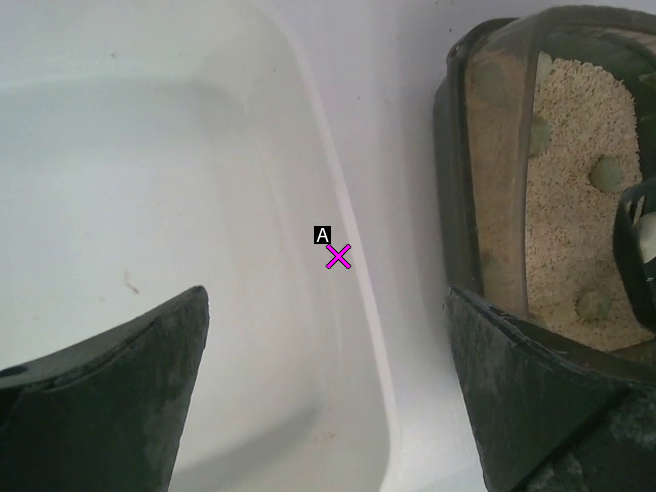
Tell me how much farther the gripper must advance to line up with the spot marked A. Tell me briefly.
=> Roughly 83 millimetres.
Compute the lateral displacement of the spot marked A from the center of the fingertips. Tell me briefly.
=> For the spot marked A: 8 millimetres to the right.
